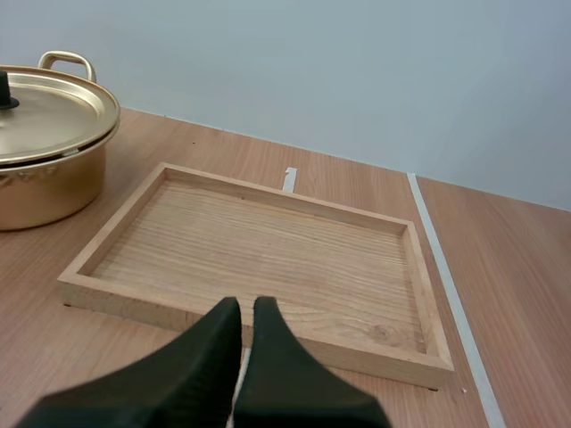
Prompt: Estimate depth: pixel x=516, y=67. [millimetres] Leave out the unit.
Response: 390

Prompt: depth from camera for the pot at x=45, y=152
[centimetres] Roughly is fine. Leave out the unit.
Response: 24

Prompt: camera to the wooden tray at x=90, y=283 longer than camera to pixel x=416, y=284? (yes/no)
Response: No.

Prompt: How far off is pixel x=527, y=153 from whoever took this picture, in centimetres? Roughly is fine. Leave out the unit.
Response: 45

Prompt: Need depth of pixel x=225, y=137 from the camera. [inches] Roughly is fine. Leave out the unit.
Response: 18

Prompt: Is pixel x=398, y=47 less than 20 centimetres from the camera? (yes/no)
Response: No.

